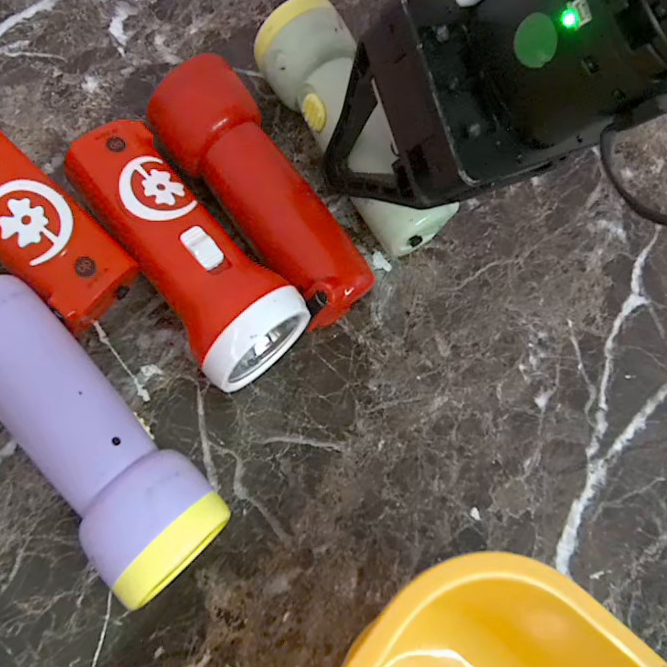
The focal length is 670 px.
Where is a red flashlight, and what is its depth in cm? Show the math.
Location: (241, 311)
Edge pixels: (107, 125), (273, 362)
Size in the image = sqrt((273 - 107)^2 + (362 - 125)^2) = 289 px
Actual size: about 11.6 cm
Depth = focal length * actual size / size in the image = 670 * 11.6 / 289 = 26.9 cm
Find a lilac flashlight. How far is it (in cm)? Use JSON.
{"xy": [154, 515], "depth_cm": 21.7}
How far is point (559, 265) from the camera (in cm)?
36.0
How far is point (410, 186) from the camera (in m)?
0.243
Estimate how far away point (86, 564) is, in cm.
24.8
